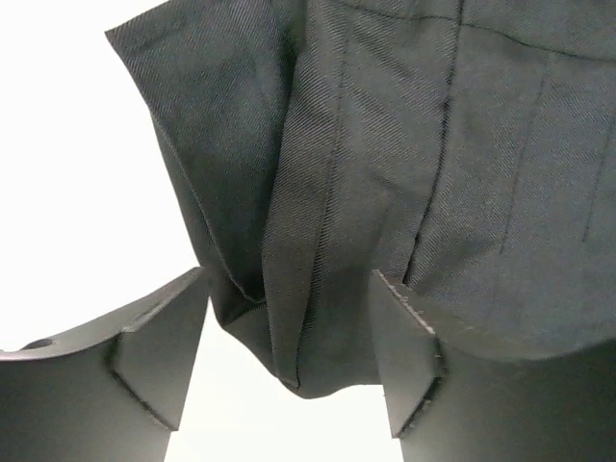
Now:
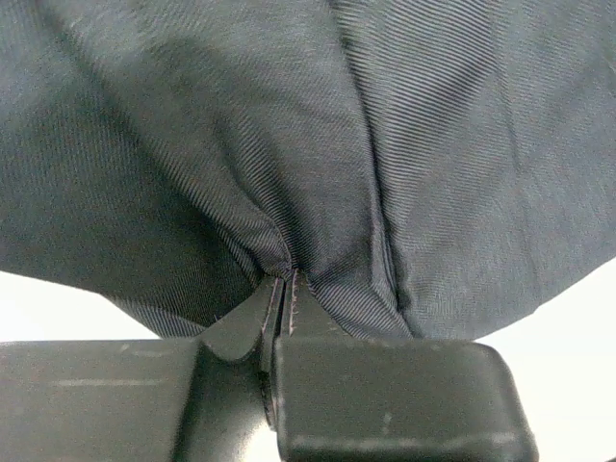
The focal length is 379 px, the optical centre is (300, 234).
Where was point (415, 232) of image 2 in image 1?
out of view
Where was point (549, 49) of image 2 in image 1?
out of view
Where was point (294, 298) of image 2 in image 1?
on the gripper
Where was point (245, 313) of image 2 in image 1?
on the gripper
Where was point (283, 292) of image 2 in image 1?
on the gripper
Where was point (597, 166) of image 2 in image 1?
out of view
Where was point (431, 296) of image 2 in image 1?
out of view
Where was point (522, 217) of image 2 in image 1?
out of view
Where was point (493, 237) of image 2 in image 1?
out of view
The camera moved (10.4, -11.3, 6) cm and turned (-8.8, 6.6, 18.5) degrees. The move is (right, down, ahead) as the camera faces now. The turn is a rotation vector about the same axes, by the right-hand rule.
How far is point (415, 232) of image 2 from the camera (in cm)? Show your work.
Match in image 1: out of view, so can't triangulate
Depth ≈ 14.6 cm
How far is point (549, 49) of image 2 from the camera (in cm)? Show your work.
Match in image 1: out of view, so can't triangulate
Depth ≈ 13.5 cm
